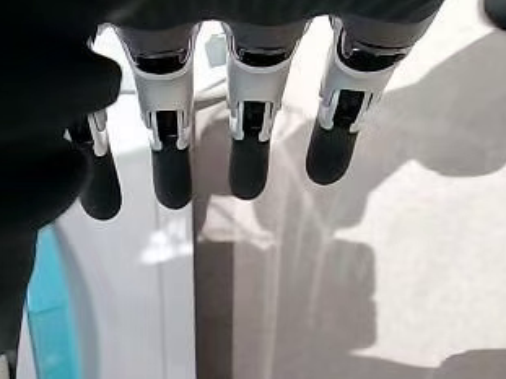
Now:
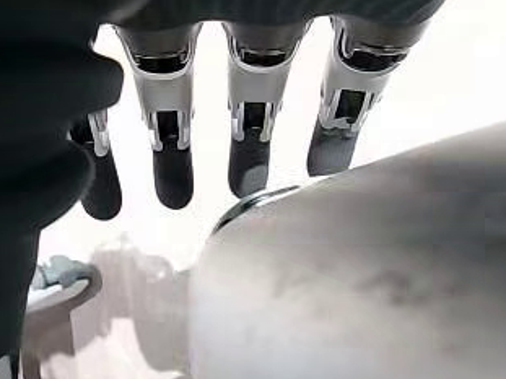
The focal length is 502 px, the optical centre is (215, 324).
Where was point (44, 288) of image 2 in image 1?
[219, 67]
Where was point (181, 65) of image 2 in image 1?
on the gripper
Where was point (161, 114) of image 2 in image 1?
on the gripper
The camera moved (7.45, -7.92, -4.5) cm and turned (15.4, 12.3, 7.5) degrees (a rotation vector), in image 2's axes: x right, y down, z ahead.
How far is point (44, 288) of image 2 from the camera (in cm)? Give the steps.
Match in image 1: (219, 67)
Lens distortion: small
Corrected for the turn = (219, 67) rotated by (-15.4, -12.3, -7.5) degrees = (91, 224)
Disparity in y = 224 - 288 = -64 px
Pixels from centre = 224 - 324 = -100 px
Depth = (focal length * move down - pixels from centre * move ahead) / disparity = (502 * (-7.92) - (-100) * (-4.5)) / (-64) = (-3975.84 - 450) / (-64) = -4425.84 / (-64) = 69.2 cm
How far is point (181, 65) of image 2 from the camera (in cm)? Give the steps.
Match in image 1: it moves with the camera, so can't triangulate
Depth by eye: about 11.7 cm
